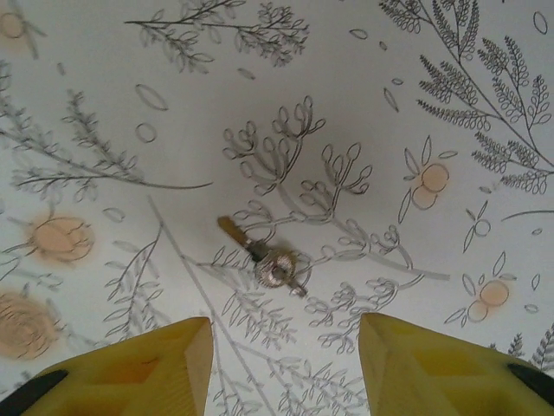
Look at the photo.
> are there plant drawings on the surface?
yes, leaves and branches
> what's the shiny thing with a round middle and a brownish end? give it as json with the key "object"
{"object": "small metal part"}
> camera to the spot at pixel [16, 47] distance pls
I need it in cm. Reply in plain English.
The distance from the camera to the spot at pixel [16, 47] is 10.1 cm.
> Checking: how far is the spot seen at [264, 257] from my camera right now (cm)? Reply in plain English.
The spot seen at [264, 257] is at a depth of 12.4 cm.
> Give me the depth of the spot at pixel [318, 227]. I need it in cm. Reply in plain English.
In this image, the depth of the spot at pixel [318, 227] is roughly 12.4 cm.
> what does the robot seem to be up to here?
probably reaching to pick up a small item
